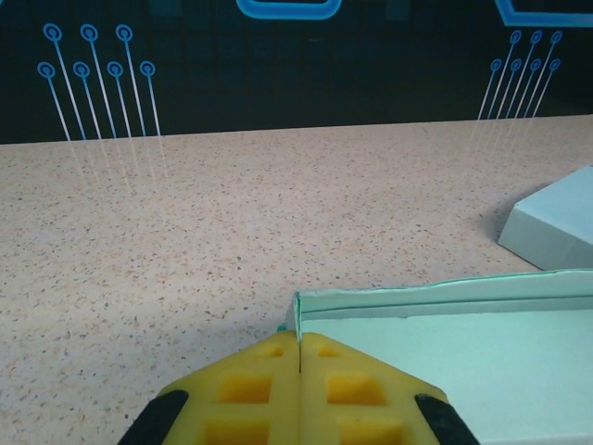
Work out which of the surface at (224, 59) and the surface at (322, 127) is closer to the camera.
The surface at (224, 59)

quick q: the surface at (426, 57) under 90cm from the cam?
Yes

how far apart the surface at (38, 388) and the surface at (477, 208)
38.6cm

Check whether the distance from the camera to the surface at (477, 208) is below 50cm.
Yes

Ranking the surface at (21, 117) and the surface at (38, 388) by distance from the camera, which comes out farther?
The surface at (21, 117)

